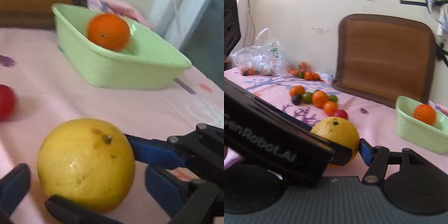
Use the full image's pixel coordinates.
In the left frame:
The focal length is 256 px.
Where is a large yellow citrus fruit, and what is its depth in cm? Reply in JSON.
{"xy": [87, 163], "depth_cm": 12.6}
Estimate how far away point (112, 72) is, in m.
0.29
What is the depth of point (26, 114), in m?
0.23
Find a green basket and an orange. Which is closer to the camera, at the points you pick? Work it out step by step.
Green basket: pixel (129, 72), depth ≈ 29.7 cm
Orange: pixel (108, 32), depth ≈ 34.9 cm
Compare the depths: 29.7 < 34.9
Closer: green basket
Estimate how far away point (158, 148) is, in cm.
15.7
